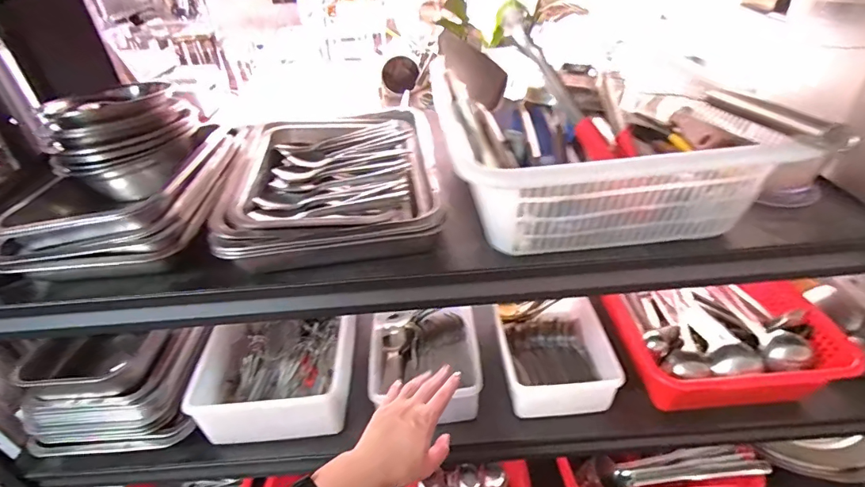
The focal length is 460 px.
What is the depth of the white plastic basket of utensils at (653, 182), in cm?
55.3
